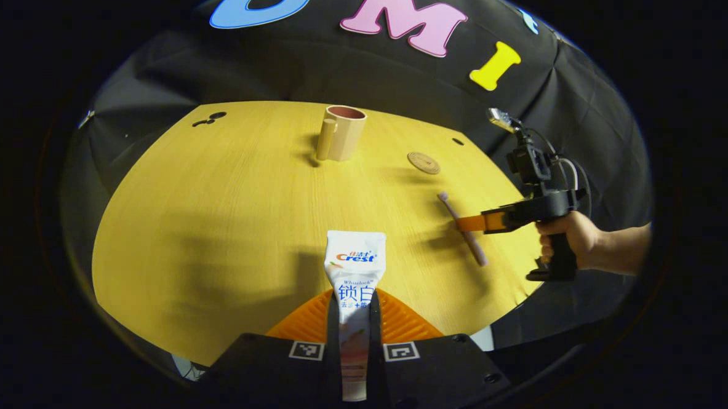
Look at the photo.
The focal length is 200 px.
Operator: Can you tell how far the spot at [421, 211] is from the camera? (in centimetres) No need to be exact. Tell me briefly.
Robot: The camera sees the spot at [421, 211] at a depth of 34 cm.
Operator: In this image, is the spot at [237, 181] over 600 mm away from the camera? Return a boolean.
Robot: false
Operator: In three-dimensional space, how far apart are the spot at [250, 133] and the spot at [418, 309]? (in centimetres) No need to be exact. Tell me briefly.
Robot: distance from the spot at [250, 133] to the spot at [418, 309] is roughly 49 cm
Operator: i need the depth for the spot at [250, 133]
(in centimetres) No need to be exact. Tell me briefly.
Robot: The spot at [250, 133] is at a depth of 36 cm.
